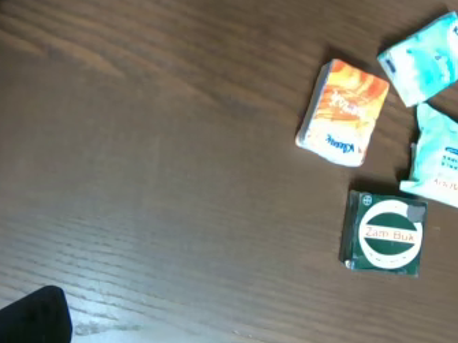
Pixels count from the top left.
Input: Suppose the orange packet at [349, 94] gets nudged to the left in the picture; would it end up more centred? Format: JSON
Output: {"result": "yes"}
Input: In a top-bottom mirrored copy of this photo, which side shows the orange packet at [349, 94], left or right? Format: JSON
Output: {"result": "right"}
